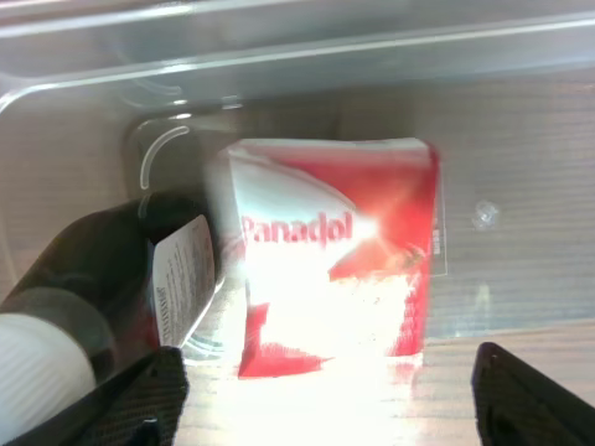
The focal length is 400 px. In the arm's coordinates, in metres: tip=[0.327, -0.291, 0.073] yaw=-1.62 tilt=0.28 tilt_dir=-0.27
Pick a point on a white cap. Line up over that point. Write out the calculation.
White cap: pixel (6, 379)
Spot straight below the gripper: (309, 308)
Offset right in the image ≈ -0.052 m
Offset up in the image ≈ 0.012 m (as if seen from straight overhead; perspective puts the point's pixel below the landing spot)
Image right, in the arm's axes = (cos(yaw), sin(yaw)) = (cos(-1.62), sin(-1.62)) = (-0.049, -0.999)
Image up, in the arm's axes = (-sin(yaw), cos(yaw)) = (0.999, -0.049)
Move = offset right × image right + offset up × image up = -0.052 × (-0.049, -0.999) + 0.012 × (0.999, -0.049) = (0.015, 0.051) m
Target = tip + move = (0.327, -0.291) + (0.015, 0.051) = (0.342, -0.240) m
Distance to move = √(0.015² + 0.051²) = 0.053 m
Already lined up (within 0.02 m)? 0.053 ≥ 0.02, so no
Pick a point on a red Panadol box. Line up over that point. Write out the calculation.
Red Panadol box: pixel (335, 248)
Spot straight below the gripper: (309, 308)
Offset right in the image ≈ 0.008 m
Offset up in the image ≈ 0.019 m
Image right, in the arm's axes = (cos(yaw), sin(yaw)) = (cos(-1.62), sin(-1.62)) = (-0.049, -0.999)
Image up, in the arm's axes = (-sin(yaw), cos(yaw)) = (0.999, -0.049)
Move = offset right × image right + offset up × image up = 0.008 × (-0.049, -0.999) + 0.019 × (0.999, -0.049) = (0.019, -0.009) m
Target = tip + move = (0.327, -0.291) + (0.019, -0.009) = (0.346, -0.300) m
Distance to move = √(0.019² + (-0.009)²) = 0.021 m
Already lined up (within 0.02 m)? 0.021 ≥ 0.02, so no
